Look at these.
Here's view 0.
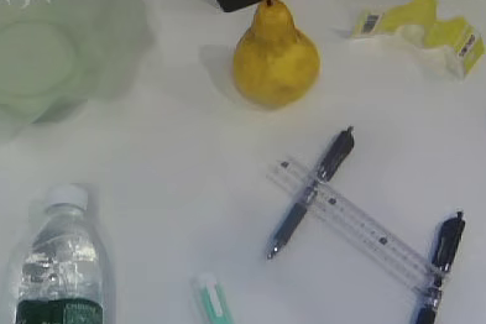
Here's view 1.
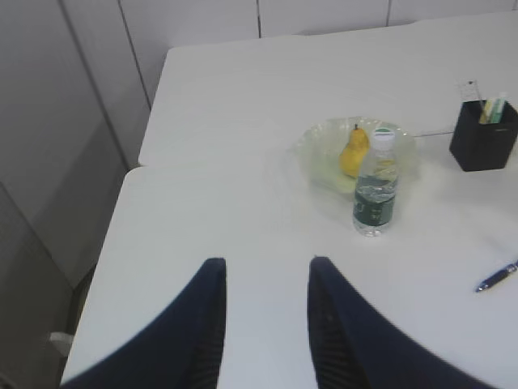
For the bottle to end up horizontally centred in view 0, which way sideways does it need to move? right
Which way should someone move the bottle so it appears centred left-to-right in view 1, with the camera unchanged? left
